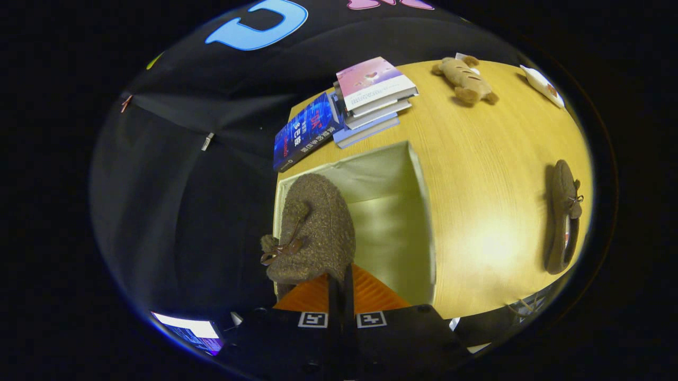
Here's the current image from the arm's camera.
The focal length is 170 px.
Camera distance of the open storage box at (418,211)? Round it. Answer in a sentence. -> Seen from the camera, the open storage box at (418,211) lies at a depth of 30 centimeters.
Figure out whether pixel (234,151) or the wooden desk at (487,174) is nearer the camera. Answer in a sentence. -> The nearer to the camera, of the wooden desk at (487,174) and pixel (234,151), is the wooden desk at (487,174).
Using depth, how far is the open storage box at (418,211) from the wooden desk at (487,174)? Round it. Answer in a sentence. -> The distance separating the open storage box at (418,211) and the wooden desk at (487,174) is roughly 16 centimeters.
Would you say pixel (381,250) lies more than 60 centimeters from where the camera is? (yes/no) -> no
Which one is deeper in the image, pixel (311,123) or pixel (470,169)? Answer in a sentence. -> Of pixel (470,169) and pixel (311,123), the one farther from the camera is pixel (311,123).
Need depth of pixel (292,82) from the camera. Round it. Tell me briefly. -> In camera coordinates, pixel (292,82) has a depth of 55 centimeters.
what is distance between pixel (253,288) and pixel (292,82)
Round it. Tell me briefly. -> Straight-line distance, pixel (253,288) to pixel (292,82): 108 centimeters.
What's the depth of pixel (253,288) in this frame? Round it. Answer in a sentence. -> As far as I can tell, pixel (253,288) is 65 centimeters from the camera.
